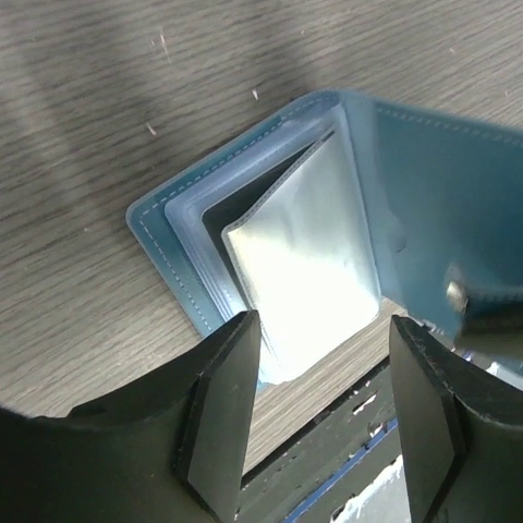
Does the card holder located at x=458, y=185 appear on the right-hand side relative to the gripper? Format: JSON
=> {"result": true}
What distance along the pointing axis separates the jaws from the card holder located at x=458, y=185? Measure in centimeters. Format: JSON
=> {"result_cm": 2.7}
